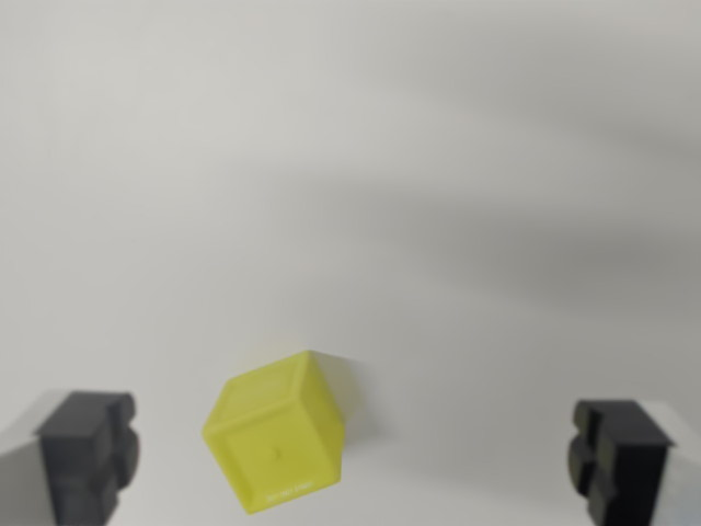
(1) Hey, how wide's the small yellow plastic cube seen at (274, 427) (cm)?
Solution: About 7 cm.
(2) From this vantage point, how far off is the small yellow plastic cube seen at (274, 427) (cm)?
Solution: Looks like 28 cm.
